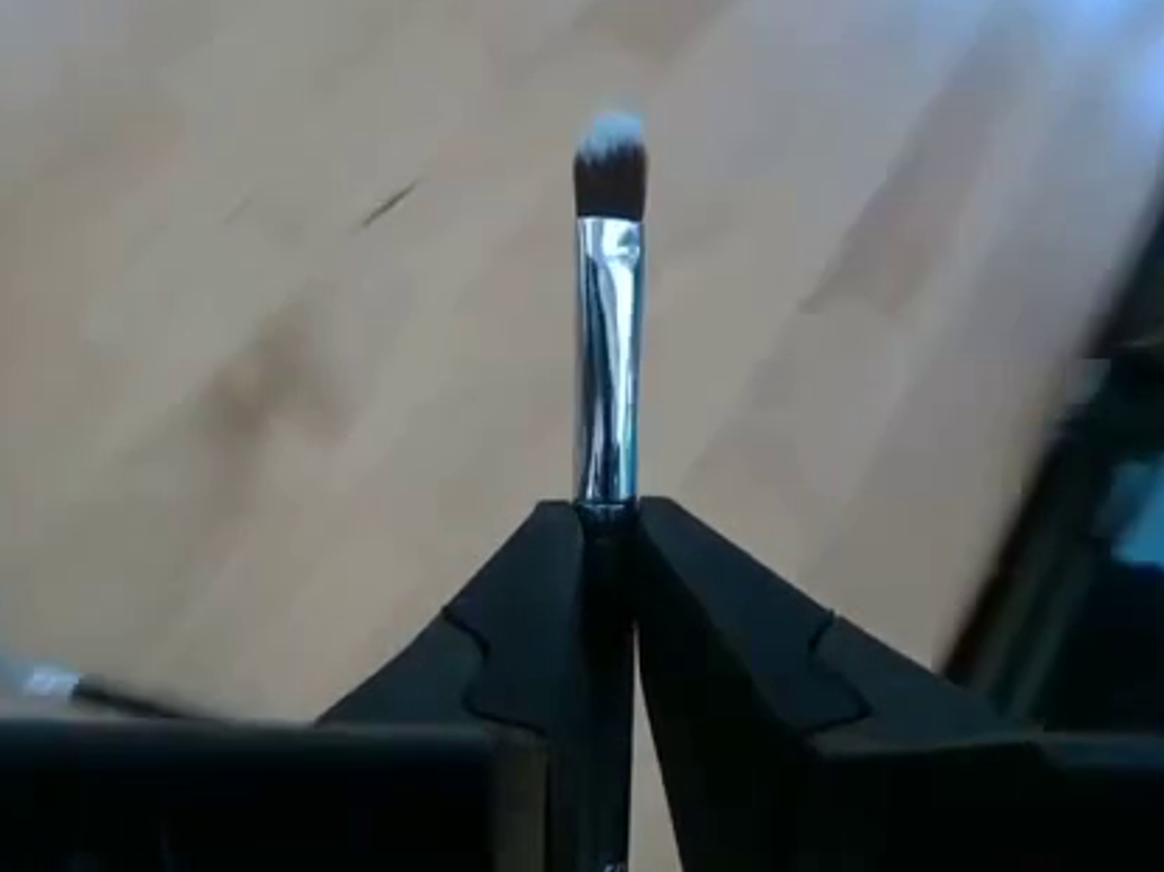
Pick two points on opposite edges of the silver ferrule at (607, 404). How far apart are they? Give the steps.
Real size ≈ 3.3 cm
Endpoints: (606, 511), (611, 220)
Size in pixels = √((611 − 606)² + (511 − 220)²) = 291 px
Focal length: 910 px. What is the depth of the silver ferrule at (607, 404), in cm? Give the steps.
Distance = focal length × real size ÷ size in pixels = 910 × 3.3 ÷ 291 = 10.3 cm
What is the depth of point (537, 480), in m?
0.279
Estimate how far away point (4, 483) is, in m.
0.256
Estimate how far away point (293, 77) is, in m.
0.332
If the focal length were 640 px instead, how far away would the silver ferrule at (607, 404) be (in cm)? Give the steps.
Distance = focal length × real size ÷ size in pixels = 640 × 3.3 ÷ 291 = 7.3 cm
